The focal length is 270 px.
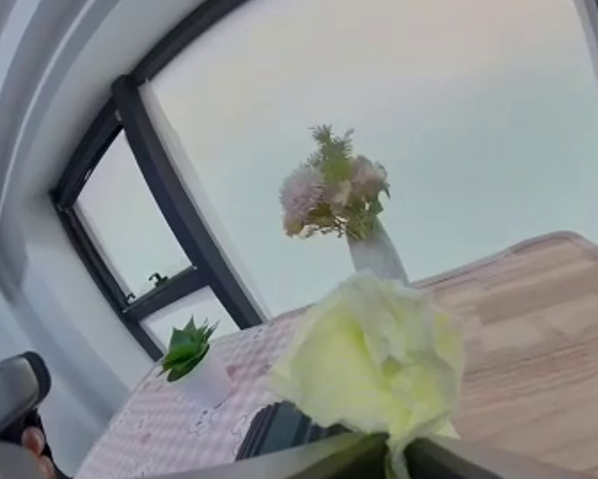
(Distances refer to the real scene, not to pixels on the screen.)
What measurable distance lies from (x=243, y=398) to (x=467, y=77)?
1.043m

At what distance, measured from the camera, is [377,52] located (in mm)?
785

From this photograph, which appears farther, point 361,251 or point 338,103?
point 338,103

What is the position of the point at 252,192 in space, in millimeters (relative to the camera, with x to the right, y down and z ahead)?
(-182, -184, 1114)

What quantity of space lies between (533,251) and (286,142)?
0.856 m

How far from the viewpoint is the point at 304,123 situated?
3.114 ft

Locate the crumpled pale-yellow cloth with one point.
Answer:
(366, 353)

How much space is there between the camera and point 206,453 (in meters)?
0.381

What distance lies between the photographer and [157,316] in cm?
159.5

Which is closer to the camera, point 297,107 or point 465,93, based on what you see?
point 465,93

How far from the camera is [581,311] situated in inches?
8.41

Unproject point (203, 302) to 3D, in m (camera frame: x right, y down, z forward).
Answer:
(-0.492, 0.297, 1.376)

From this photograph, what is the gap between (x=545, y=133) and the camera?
0.619 m

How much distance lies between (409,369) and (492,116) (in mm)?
934

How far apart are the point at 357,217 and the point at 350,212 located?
1.5cm

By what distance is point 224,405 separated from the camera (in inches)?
19.13

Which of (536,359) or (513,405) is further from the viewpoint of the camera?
(536,359)

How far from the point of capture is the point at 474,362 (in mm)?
257
